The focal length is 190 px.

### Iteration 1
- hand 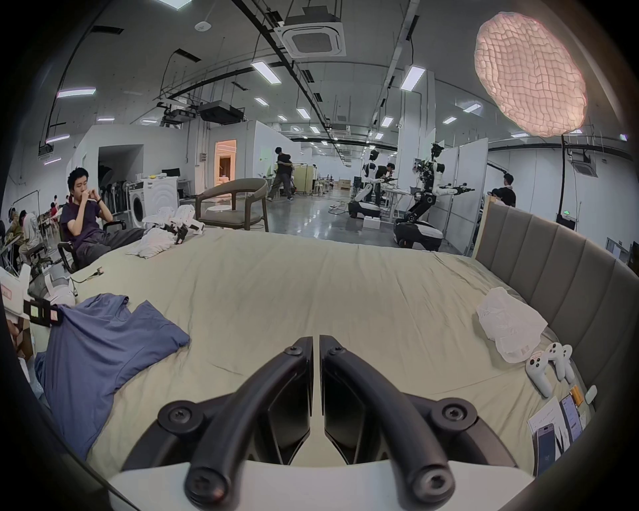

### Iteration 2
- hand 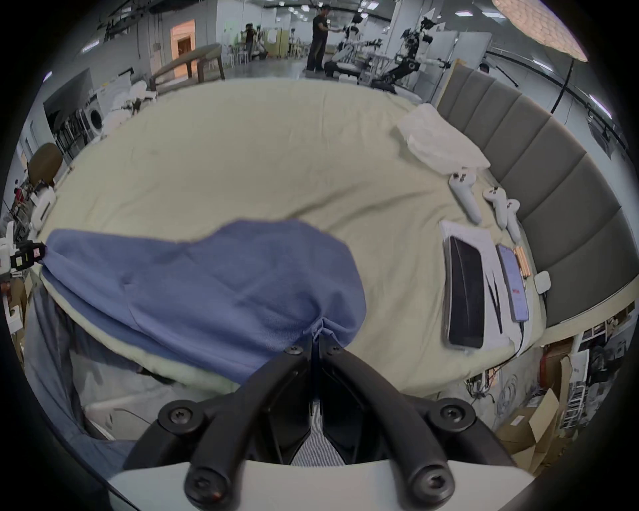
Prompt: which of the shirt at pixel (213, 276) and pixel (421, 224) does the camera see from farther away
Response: pixel (421, 224)

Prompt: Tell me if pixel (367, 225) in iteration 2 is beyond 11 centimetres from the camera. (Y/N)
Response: Y

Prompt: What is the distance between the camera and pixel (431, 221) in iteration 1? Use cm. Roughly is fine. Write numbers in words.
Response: three hundred sixty-four centimetres

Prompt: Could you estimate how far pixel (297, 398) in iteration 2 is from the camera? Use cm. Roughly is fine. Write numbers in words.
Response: seven centimetres

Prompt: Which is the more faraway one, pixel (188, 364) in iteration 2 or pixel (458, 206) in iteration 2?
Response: pixel (458, 206) in iteration 2

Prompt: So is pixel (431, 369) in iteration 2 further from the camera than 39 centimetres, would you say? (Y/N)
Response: N

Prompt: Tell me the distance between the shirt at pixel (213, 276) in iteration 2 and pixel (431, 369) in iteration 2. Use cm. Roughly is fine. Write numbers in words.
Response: twenty-six centimetres

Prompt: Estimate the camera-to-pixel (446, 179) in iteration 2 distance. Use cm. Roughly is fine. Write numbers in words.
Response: thirty-five centimetres

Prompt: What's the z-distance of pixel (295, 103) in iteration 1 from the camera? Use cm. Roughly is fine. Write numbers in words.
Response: five hundred seventy-nine centimetres

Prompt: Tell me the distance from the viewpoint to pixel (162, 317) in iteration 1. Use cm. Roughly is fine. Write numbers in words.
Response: thirty-three centimetres

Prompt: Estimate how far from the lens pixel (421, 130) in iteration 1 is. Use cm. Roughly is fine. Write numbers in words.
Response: four hundred forty-three centimetres

